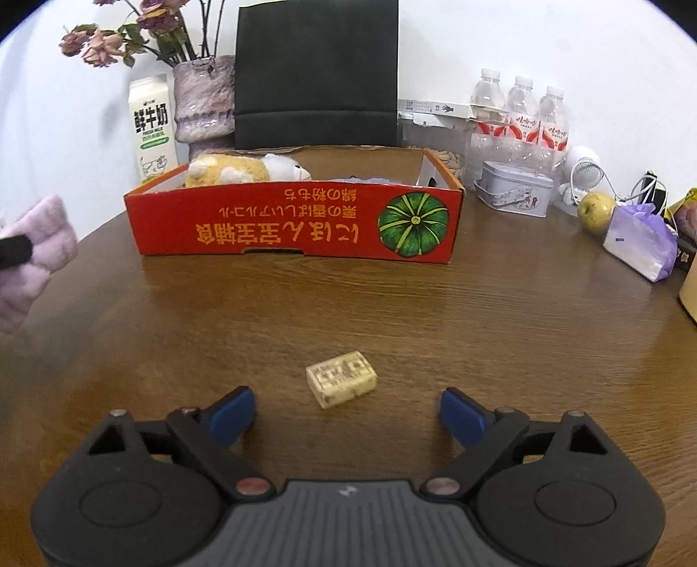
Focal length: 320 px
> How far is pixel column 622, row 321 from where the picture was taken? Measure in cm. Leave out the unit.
22
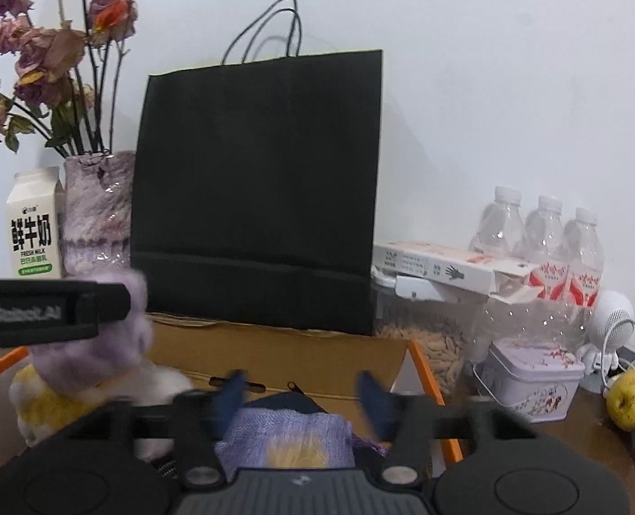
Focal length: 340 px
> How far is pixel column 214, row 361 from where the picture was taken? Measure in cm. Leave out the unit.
31
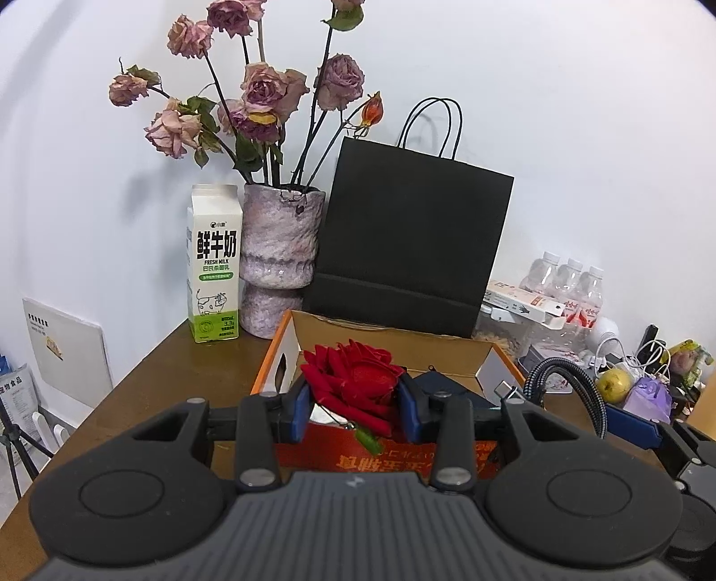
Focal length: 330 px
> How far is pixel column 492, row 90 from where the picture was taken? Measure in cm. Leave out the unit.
47
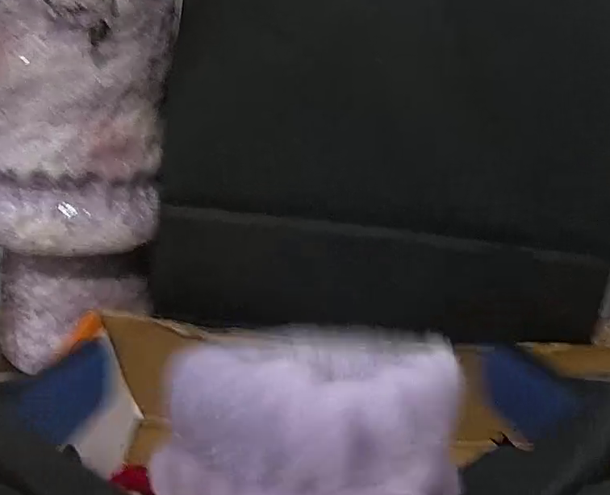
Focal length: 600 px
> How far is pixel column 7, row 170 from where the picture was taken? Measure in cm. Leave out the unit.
29
